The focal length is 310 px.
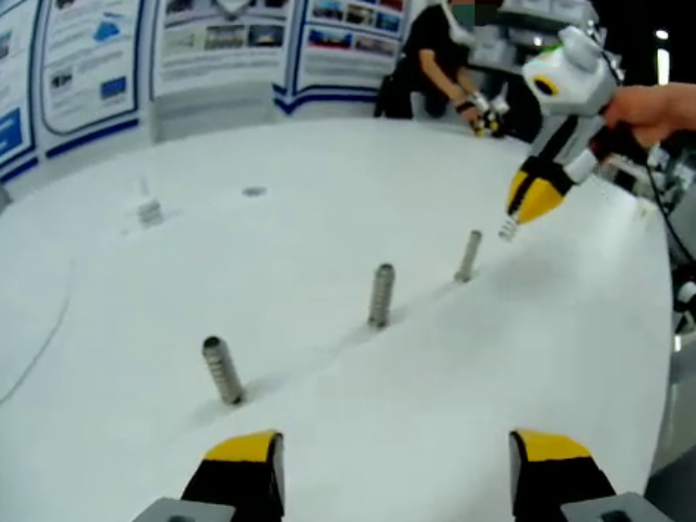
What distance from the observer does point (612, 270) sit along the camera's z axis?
1.247 ft

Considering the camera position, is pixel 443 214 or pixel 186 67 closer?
pixel 443 214

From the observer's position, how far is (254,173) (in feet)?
1.80

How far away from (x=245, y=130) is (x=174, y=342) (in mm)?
847

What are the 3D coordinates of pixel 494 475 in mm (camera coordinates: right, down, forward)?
(89, 135, 147)

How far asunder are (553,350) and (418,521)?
20.3 centimetres

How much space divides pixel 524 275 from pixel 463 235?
0.10m

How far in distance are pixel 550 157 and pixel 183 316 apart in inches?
14.75

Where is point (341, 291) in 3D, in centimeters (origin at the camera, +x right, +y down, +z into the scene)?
(-0.6, 2.8, 29.3)

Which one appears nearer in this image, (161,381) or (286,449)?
(286,449)

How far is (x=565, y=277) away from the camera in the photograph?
34.6 centimetres

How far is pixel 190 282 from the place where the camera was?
0.939ft

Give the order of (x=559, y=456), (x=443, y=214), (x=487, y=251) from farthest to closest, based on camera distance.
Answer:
(x=443, y=214)
(x=487, y=251)
(x=559, y=456)

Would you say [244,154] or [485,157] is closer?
[244,154]

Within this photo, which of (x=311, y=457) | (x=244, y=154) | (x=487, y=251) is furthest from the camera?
(x=244, y=154)

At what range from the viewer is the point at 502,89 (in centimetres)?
338.2

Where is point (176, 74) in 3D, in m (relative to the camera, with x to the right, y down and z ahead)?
(-1.105, -1.168, 1.480)

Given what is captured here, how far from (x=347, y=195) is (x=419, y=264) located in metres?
0.20

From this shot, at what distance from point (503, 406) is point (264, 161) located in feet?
1.97

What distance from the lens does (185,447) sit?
6.08 inches

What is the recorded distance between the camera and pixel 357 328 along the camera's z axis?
0.25 m

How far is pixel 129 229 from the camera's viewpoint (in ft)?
1.20

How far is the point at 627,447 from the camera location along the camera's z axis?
0.14 m
